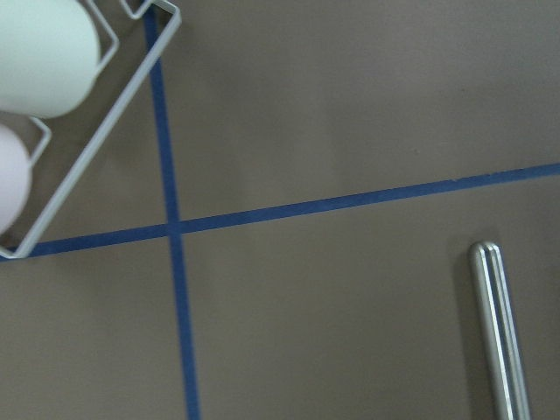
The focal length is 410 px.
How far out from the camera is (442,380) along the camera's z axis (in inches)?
12.82

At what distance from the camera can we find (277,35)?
1.121 ft

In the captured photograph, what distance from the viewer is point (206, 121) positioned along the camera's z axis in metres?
0.327

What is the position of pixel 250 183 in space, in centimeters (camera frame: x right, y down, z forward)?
(-2.4, -2.3, 32.6)

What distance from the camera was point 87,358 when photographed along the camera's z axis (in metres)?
0.300

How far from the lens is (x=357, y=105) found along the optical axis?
0.342 metres

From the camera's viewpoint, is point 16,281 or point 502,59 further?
point 502,59

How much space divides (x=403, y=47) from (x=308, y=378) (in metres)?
0.287

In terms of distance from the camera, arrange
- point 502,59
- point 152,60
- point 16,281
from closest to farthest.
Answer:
point 16,281 → point 152,60 → point 502,59

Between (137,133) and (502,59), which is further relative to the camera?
(502,59)

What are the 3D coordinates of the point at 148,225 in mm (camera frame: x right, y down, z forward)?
(-102, 10, 314)

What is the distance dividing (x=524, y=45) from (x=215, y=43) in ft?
0.902

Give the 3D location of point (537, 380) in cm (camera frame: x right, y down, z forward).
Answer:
(21.2, 13.8, 33.4)

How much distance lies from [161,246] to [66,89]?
132 millimetres

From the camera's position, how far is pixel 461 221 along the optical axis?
34.1 cm

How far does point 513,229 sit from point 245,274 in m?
0.229

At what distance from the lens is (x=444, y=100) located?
35.1cm

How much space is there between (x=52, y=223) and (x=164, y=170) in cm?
9.2

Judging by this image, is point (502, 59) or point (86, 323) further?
point (502, 59)

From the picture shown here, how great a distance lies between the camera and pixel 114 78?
1.058ft

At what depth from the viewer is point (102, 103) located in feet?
1.048

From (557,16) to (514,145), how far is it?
0.442 ft

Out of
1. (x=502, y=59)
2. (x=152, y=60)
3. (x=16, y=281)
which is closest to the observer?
(x=16, y=281)
